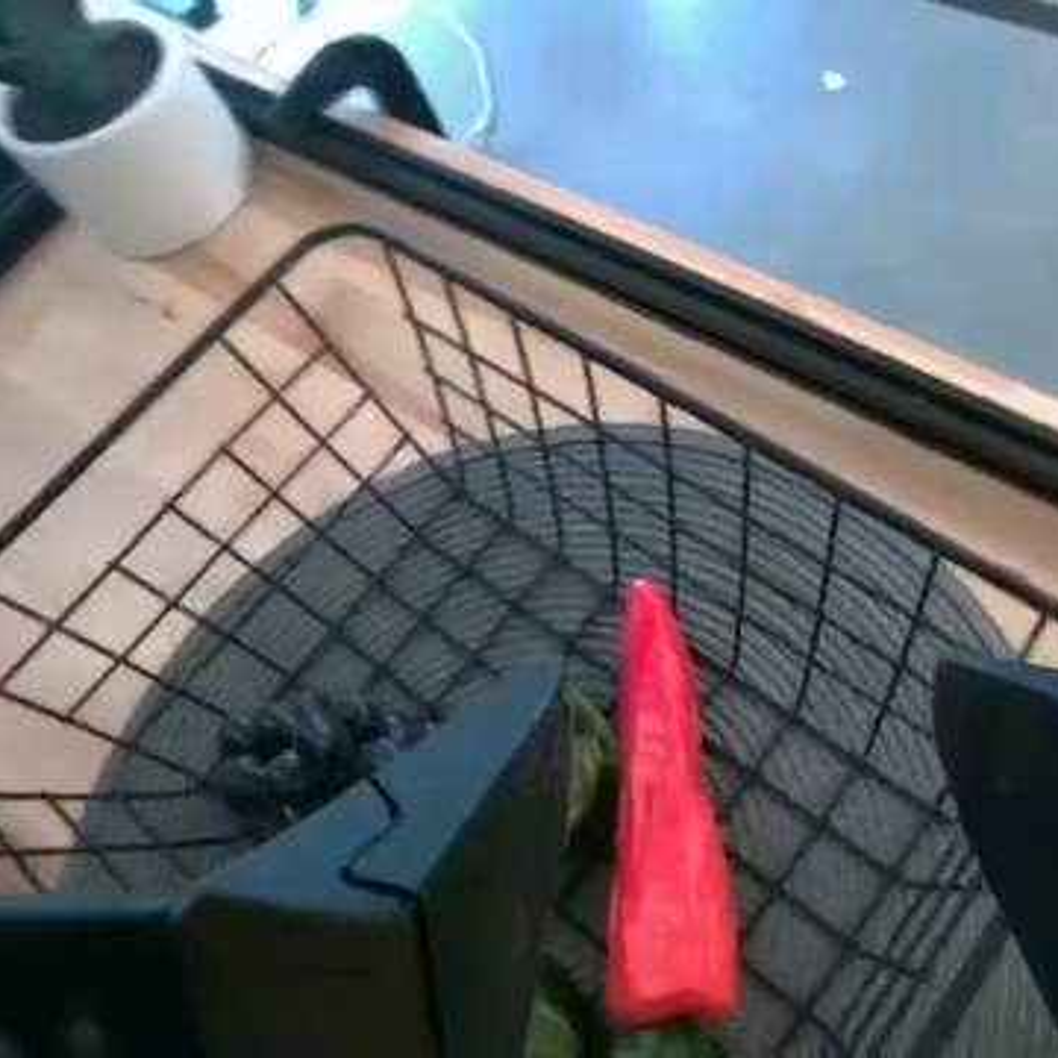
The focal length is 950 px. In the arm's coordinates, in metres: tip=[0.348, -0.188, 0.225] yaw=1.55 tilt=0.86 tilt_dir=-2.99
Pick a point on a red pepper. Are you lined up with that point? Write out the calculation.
Red pepper: at (674, 912)
Where the gripper would land, going straight down: (842, 915)
Error right in the picture ≈ -0.048 m
Error up in the picture ≈ -0.002 m
Picture right, in the arm's axes = (cos(yaw), sin(yaw)) = (cos(1.55), sin(1.55)) = (0.021, 1.000)
Picture up, in the arm's axes = (-sin(yaw), cos(yaw)) = (-1.000, 0.021)
Move = error right × picture right + error up × picture up = -0.048 × (0.021, 1.000) + (-0.002) × (-1.000, 0.021) = (0.001, -0.048) m
Target = tip + move = (0.348, -0.188) + (0.001, -0.048) = (0.349, -0.236) m
Length of the move = √(0.001² + (-0.048)²) = 0.048 m
Lined up (within 0.02 m)? 0.048 ≥ 0.02, so no
